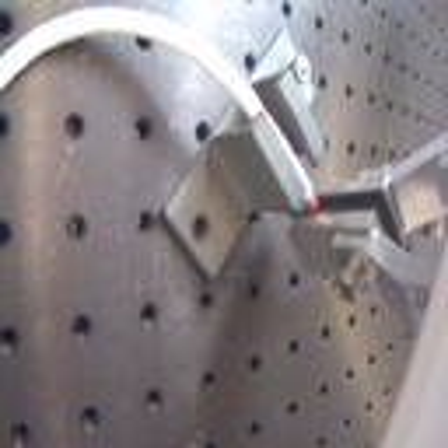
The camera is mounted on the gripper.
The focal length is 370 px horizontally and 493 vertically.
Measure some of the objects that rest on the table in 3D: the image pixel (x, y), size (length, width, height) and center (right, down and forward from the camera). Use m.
metal angle bracket: [246, 166], [0.084, 0.029, 0.028], [0.016, -0.024, 0.137] m

